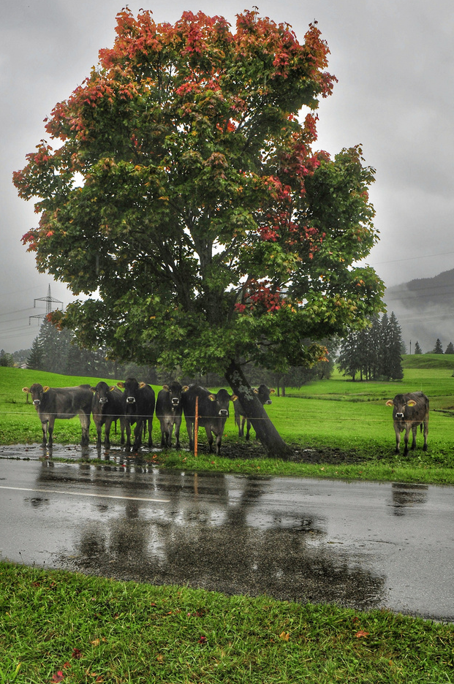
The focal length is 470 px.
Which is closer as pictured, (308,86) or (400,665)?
(400,665)

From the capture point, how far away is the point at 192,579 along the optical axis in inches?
195

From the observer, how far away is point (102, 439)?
18023mm

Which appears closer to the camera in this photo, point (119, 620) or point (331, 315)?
point (119, 620)

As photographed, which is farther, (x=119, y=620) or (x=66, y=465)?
(x=66, y=465)

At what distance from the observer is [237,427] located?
19173 millimetres

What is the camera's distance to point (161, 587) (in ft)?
15.0

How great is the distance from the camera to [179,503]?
839 centimetres

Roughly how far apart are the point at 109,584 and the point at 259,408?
1126 centimetres

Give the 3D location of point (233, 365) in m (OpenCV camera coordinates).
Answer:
(0.21, 0.77, 15.03)

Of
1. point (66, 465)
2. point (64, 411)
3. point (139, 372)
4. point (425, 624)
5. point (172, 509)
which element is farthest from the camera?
point (139, 372)

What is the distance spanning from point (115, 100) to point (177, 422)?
31.7 ft

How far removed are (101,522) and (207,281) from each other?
7952 mm

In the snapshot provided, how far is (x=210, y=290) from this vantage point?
14.6m

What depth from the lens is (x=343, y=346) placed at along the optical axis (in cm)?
2380

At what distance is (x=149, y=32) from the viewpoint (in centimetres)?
1276

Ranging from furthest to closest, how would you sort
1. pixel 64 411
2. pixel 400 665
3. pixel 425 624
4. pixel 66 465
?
pixel 64 411 > pixel 66 465 > pixel 425 624 > pixel 400 665

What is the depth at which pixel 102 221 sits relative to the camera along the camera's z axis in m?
12.7

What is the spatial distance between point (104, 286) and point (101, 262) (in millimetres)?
1038

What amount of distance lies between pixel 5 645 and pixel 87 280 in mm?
11843

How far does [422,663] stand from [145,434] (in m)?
14.9

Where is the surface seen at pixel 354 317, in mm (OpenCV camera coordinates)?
(3471, -652, 12985)

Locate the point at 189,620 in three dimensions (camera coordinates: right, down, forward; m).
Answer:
(-0.31, 2.35, 3.90)
